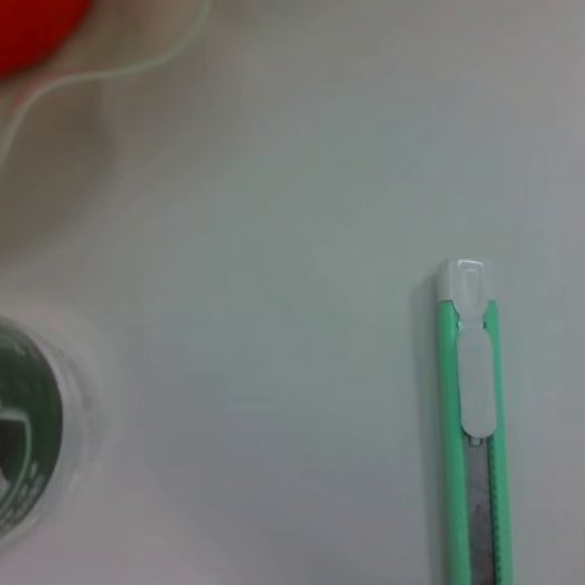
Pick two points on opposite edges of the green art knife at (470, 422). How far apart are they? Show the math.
Actual span ≈ 1.5 cm
Opposite edges: (442, 424), (503, 421)
Apparent span = √((503 - 442)² + (424 - 421)²) = 61 px
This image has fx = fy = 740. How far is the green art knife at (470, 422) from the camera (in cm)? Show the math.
Distance from the camera = focal length · actual span / apparent span = 740 · 1.5 / 61 = 18.2 cm
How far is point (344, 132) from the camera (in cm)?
22.1
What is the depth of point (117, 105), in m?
0.224
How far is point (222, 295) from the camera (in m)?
0.212
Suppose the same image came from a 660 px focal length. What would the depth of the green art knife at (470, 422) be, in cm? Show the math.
Distance from the camera = focal length · actual span / apparent span = 660 · 1.5 / 61 = 16.2 cm
